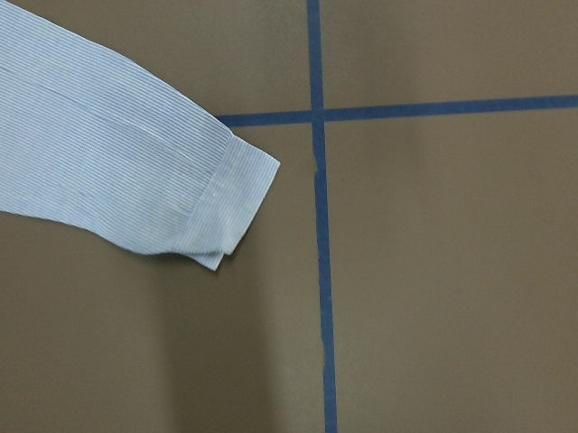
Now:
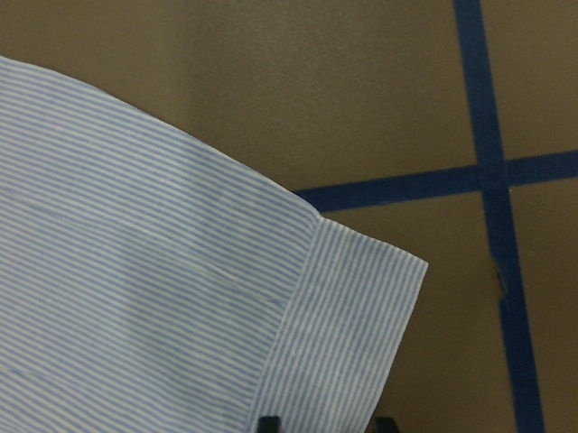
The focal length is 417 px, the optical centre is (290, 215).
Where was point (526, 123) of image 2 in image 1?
[337, 92]
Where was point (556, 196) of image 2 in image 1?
[346, 128]
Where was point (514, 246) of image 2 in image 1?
[323, 150]
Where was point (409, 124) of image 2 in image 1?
[282, 87]
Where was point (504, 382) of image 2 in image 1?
[312, 212]
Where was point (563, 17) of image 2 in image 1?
[360, 42]
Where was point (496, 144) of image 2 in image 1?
[321, 101]
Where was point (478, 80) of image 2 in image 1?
[316, 69]
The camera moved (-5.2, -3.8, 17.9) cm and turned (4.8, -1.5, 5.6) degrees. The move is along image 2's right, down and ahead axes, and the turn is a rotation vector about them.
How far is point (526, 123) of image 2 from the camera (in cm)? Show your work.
In image 1: (337, 92)
Lens distortion: small
With the camera's turn undone = (337, 92) rotated by (-4.8, 1.5, -5.6) degrees = (337, 124)
Disparity in x = 337 - 526 = -189 px
Pixels from centre = 337 - 290 = 47 px
Depth = (focal length * move right - pixels from centre * move ahead) / disparity = (417 * (-5.2) - 47 * 17.9) / (-189) = (-2168.4 - 841.3) / (-189) = -3009.7 / (-189) = 15.9 cm
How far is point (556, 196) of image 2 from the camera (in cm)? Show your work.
In image 1: (346, 128)
Lens distortion: small
With the camera's turn undone = (346, 128) rotated by (-4.8, 1.5, -5.6) degrees = (349, 158)
Disparity in x = 349 - 556 = -207 px
Pixels from centre = 349 - 290 = 59 px
Depth = (focal length * move right - pixels from centre * move ahead) / disparity = (417 * (-5.2) - 59 * 17.9) / (-207) = (-2168.4 - 1056.1) / (-207) = -3224.5 / (-207) = 15.6 cm
